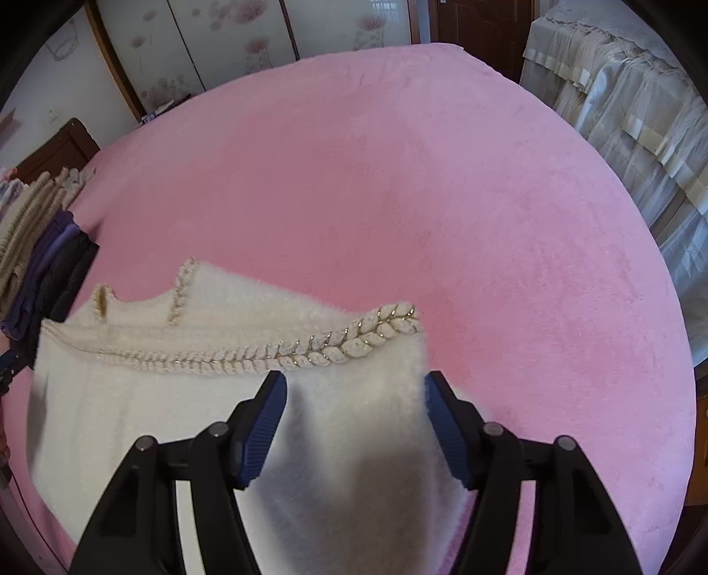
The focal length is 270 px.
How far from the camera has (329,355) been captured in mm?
154

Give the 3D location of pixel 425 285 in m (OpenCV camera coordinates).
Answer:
(0.050, -0.012, 0.189)

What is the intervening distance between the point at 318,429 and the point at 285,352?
0.05 meters

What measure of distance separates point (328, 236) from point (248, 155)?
249 millimetres

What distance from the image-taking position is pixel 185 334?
0.594 ft

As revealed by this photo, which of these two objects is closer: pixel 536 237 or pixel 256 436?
pixel 256 436

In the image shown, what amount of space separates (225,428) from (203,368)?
10.8cm

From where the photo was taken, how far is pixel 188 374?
16.8 cm

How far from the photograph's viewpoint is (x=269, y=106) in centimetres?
46.1

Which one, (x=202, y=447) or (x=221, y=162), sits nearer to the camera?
(x=202, y=447)

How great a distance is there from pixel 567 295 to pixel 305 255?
0.22 meters

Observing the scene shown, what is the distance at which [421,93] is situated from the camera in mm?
359

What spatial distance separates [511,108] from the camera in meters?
0.31

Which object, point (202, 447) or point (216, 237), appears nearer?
point (202, 447)

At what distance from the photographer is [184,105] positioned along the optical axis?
2.759ft

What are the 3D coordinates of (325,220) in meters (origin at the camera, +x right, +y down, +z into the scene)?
(-0.027, -0.076, 0.238)

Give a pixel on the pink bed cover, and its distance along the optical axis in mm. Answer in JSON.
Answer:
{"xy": [442, 199], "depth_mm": 225}

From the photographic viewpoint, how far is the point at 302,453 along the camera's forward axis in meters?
0.14
